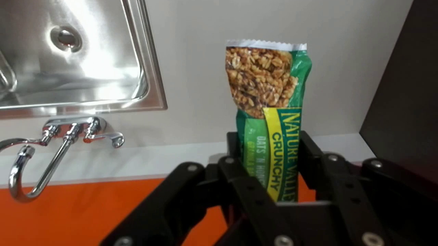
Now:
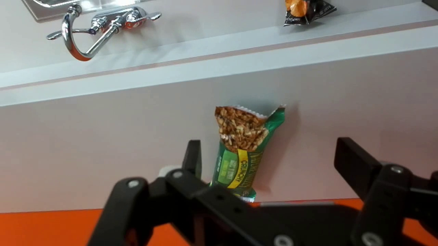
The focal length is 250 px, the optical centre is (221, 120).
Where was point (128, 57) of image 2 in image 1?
[83, 161]
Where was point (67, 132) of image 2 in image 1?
out of view
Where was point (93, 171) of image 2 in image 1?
out of view
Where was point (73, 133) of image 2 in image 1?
out of view
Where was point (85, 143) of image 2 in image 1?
out of view
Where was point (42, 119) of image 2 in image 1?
out of view
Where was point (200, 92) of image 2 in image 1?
out of view
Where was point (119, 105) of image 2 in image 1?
out of view
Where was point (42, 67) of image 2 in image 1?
out of view
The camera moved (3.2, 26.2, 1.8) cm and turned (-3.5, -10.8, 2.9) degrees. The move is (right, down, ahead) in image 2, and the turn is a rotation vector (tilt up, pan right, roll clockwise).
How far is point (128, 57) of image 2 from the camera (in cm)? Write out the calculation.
Match in image 1: (83, 161)
Lens distortion: small
With the camera's turn undone = (83, 161) rotated by (3.5, 10.8, -2.9) degrees = (142, 148)
Parallax in y = 148 - 57 = 91 px
Pixels from centre = 148 - 120 = 28 px
Depth = (focal length · move down - pixels from centre · move ahead) / parallax = (250 · 26.2 - 28 · 1.8) / 91 = (6550 - 50.4) / 91 = 6499.6 / 91 = 71.4 cm
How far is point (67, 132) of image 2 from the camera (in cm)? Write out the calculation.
Match in image 1: out of view, so can't triangulate
Depth ≈ 23.8 cm
